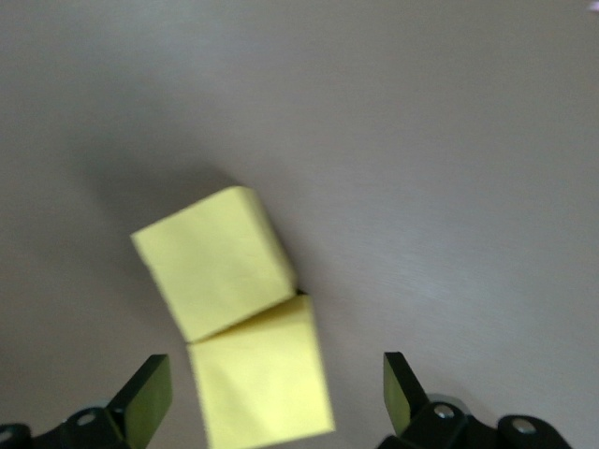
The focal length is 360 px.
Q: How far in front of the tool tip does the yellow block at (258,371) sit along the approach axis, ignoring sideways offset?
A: 14 mm
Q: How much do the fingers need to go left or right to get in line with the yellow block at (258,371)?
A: 10 mm to the left
